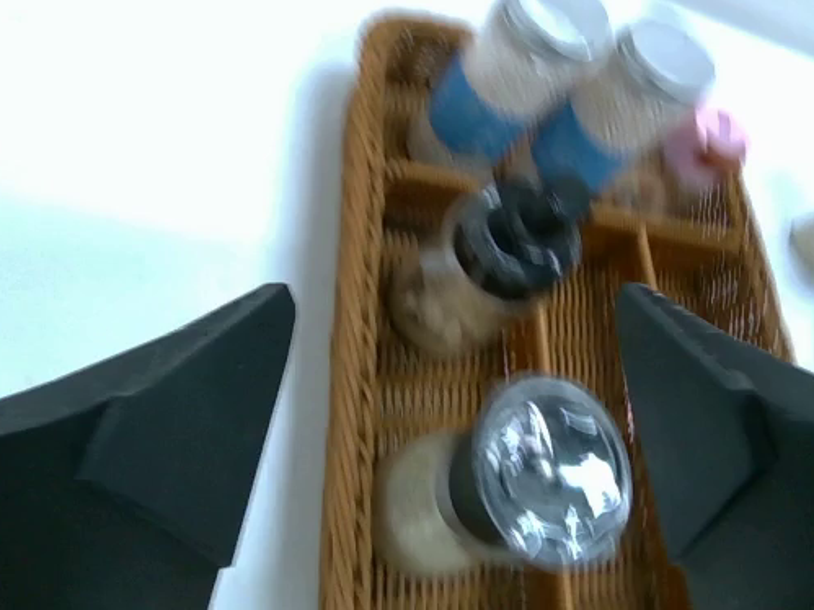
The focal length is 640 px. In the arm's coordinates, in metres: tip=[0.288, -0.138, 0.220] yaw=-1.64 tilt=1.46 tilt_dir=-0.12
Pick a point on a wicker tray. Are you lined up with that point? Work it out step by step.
Wicker tray: at (703, 258)
Going straight down, the gripper lands at: (275, 466)
Gap right in the image ≈ 0.271 m
Gap up in the image ≈ 0.160 m
Image right, in the arm's axes = (cos(yaw), sin(yaw)) = (cos(-1.64), sin(-1.64)) = (-0.069, -0.998)
Image up, in the arm's axes = (-sin(yaw), cos(yaw)) = (0.998, -0.069)
Move = gap right * image right + gap up * image up = 0.271 * (-0.069, -0.998) + 0.160 * (0.998, -0.069) = (0.141, -0.281) m
Target = tip + move = (0.288, -0.138) + (0.141, -0.281) = (0.429, -0.419) m
Length of the move = sqrt(0.141^2 + (-0.281)^2) = 0.314 m
Lined up (within 0.02 m)? 0.314 >= 0.02, so no
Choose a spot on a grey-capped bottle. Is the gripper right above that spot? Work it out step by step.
Grey-capped bottle: at (529, 486)
Going straight down, the gripper lands at: (275, 466)
Gap right in the image ≈ 0.057 m
Gap up in the image ≈ -0.027 m
Image right, in the arm's axes = (cos(yaw), sin(yaw)) = (cos(-1.64), sin(-1.64)) = (-0.069, -0.998)
Image up, in the arm's axes = (-sin(yaw), cos(yaw)) = (0.998, -0.069)
Move = gap right * image right + gap up * image up = 0.057 * (-0.069, -0.998) + (-0.027) * (0.998, -0.069) = (-0.031, -0.055) m
Target = tip + move = (0.288, -0.138) + (-0.031, -0.055) = (0.257, -0.193) m
Length of the move = sqrt((-0.031)^2 + (-0.055)^2) = 0.063 m
Lined up (within 0.02 m)? 0.063 >= 0.02, so no
